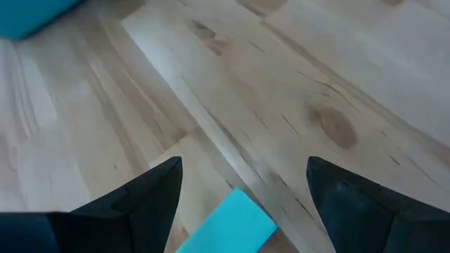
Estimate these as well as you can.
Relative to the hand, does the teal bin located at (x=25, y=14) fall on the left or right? Left
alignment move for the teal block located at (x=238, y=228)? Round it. 0 inches to the left, 1 inch down
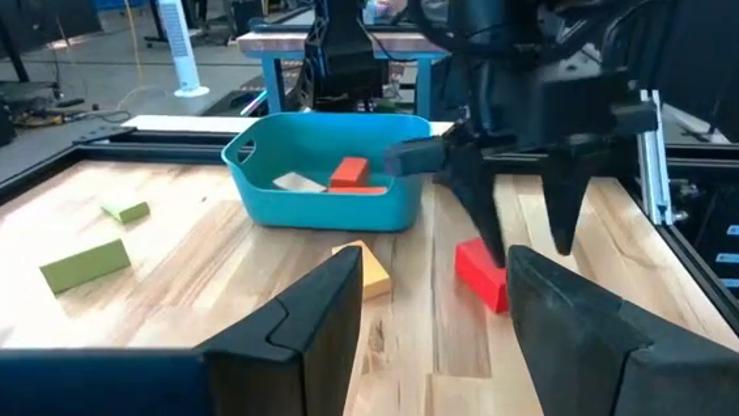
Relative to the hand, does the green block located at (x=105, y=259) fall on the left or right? Left
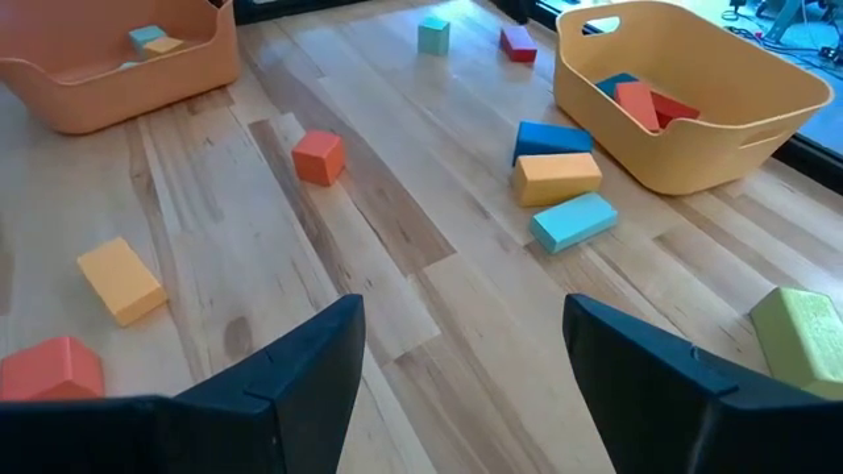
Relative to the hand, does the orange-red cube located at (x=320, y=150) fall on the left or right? Left
